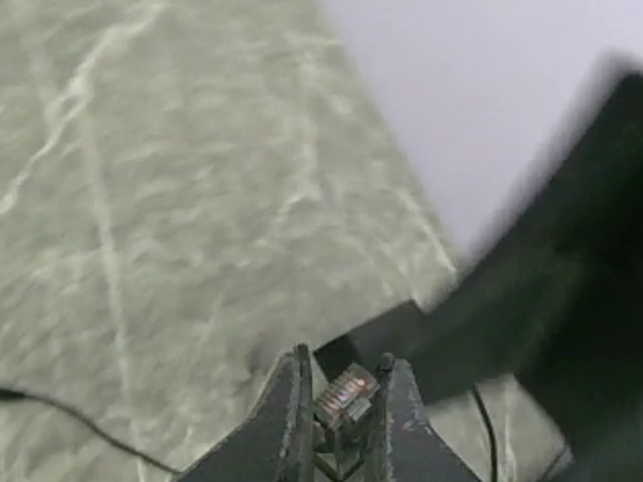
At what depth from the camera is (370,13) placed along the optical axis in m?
0.865

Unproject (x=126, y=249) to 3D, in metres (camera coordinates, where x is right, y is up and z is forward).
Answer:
(-0.122, -0.006, 0.516)

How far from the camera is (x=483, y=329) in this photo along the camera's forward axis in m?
0.199

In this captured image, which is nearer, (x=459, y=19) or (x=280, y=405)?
(x=280, y=405)

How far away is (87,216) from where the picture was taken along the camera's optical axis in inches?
19.93

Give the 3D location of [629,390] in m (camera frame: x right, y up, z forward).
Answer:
(0.083, -0.040, 0.209)

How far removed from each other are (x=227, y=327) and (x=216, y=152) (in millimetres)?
151

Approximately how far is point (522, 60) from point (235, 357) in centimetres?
43.3

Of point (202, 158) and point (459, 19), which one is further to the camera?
point (459, 19)

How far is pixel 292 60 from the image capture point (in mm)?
778

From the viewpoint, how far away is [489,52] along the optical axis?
31.34 inches

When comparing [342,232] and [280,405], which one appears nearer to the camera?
[280,405]

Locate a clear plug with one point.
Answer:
(344, 400)

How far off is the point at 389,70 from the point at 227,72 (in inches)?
9.20

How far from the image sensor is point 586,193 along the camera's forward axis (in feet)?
0.635

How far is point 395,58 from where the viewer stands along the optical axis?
855 millimetres

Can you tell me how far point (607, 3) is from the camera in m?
0.725

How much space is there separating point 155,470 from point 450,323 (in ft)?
1.003
